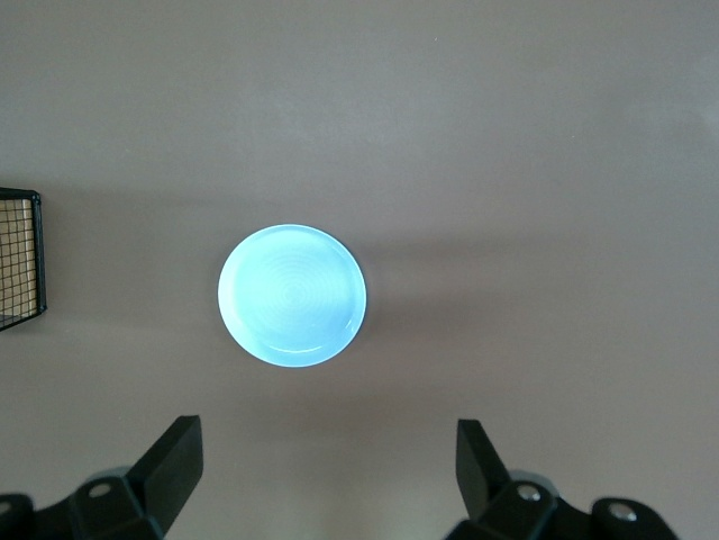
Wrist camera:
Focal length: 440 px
The estimated depth of the point at (60, 250) from the camera is 55 cm.
The point at (287, 104) has a depth from the camera of 51 cm.
The image puts the point at (478, 154) at a depth of 53 cm.
